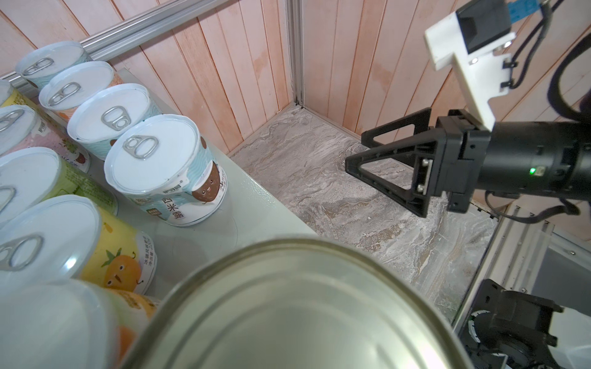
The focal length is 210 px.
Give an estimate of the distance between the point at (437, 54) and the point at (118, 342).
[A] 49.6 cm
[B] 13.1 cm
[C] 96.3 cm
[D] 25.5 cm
[D]
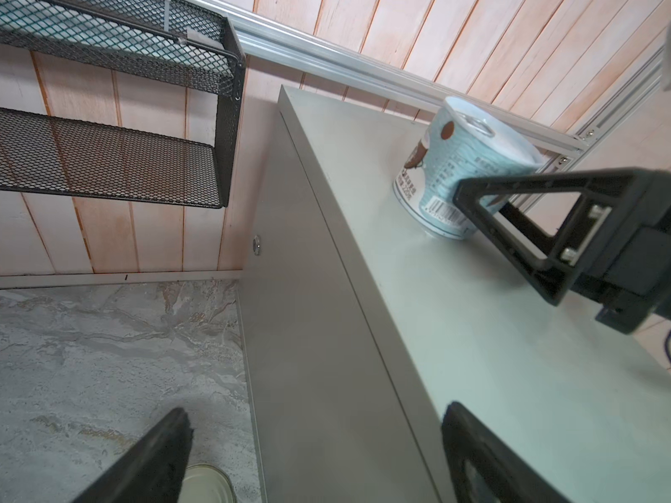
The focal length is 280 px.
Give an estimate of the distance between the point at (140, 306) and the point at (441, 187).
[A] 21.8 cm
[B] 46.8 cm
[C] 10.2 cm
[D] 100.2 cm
[B]
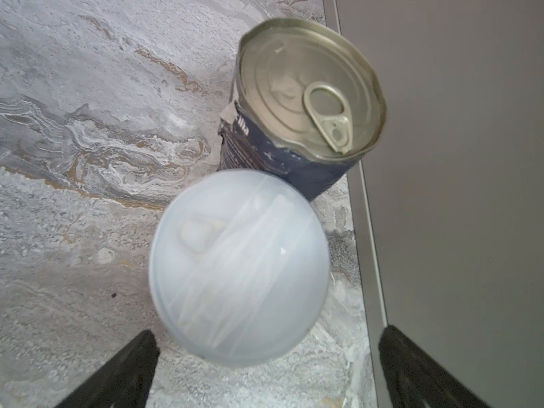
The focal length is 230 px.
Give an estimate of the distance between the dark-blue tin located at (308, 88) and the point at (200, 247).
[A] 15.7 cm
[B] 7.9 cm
[B]
